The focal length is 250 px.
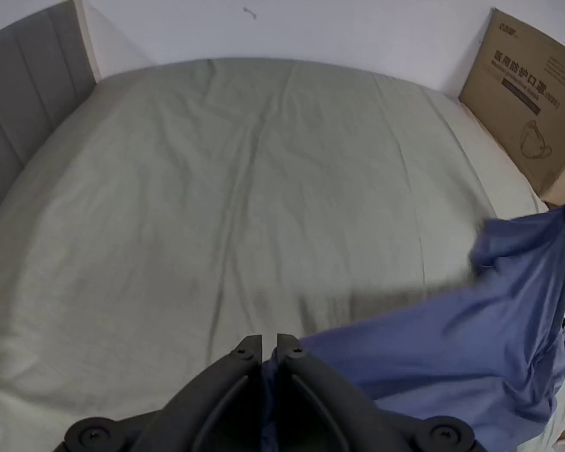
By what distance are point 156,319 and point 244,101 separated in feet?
1.520

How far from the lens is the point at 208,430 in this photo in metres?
0.046

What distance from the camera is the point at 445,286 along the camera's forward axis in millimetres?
281

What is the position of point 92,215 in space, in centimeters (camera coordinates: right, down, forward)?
(-27.6, -1.8, 28.7)

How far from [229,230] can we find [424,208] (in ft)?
0.998

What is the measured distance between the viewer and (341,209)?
33.4 cm

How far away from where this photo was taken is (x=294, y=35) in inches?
26.06

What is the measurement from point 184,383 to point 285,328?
11.6 cm

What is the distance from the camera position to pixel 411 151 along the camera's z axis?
0.453 meters

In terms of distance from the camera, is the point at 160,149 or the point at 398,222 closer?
the point at 398,222

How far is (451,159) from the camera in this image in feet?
1.542

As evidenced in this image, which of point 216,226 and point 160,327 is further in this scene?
point 216,226

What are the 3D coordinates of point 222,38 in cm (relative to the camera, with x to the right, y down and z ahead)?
(-18.5, -62.2, 64.5)

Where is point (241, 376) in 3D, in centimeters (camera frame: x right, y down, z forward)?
(-1.3, 5.1, 7.2)

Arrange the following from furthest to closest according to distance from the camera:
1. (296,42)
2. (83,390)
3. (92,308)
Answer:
(296,42), (92,308), (83,390)

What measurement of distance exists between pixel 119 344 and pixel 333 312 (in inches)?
9.19

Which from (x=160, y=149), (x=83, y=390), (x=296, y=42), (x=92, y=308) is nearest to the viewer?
(x=83, y=390)

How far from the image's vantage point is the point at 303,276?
0.889 ft

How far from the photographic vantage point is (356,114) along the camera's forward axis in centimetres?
51.2

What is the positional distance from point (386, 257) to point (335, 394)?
265 millimetres

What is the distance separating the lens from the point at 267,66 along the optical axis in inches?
25.71

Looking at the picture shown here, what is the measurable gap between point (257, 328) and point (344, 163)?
294 mm
